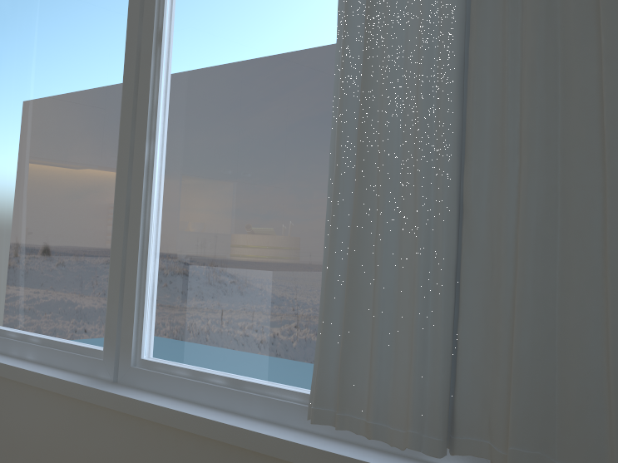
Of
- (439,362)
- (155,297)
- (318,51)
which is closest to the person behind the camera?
(439,362)

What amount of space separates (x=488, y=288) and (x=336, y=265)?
0.38 m

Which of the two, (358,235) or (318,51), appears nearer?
(358,235)

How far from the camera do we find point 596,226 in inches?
56.8

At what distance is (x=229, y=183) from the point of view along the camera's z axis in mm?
2283

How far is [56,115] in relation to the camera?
9.56 feet

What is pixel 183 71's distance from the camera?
8.02ft

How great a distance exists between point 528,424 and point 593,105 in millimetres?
623

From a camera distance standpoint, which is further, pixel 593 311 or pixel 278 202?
pixel 278 202

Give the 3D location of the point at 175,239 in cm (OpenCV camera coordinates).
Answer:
(-44, 3, 242)

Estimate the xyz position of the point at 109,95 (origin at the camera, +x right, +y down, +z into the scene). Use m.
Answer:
(-0.75, -0.51, 2.70)

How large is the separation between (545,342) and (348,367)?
0.45m

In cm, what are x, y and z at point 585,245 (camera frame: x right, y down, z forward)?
(53, 2, 145)

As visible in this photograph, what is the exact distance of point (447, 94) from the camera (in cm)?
160

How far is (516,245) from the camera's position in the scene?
59.9 inches

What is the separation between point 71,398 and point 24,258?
715mm

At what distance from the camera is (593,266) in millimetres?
1442

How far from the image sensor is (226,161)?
7.53 ft

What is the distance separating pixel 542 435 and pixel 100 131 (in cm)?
192

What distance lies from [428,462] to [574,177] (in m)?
0.75

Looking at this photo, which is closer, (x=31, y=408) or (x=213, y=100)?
(x=213, y=100)

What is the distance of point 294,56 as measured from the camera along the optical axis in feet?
7.02

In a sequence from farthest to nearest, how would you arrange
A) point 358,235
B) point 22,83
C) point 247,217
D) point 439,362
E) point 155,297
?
point 22,83, point 155,297, point 247,217, point 358,235, point 439,362
